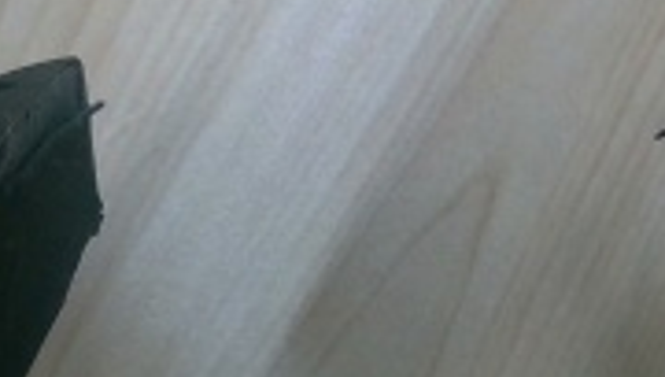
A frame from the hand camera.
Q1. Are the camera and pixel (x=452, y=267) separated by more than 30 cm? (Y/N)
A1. N

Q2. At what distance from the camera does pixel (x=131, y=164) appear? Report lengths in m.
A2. I'd estimate 0.148 m.

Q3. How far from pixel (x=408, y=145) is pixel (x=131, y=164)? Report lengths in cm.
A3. It's about 5.1 cm.

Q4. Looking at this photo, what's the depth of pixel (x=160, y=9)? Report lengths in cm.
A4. Around 15.6 cm.

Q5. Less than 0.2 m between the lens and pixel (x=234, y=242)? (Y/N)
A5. Y

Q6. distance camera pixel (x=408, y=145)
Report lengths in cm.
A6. Its depth is about 13.6 cm.

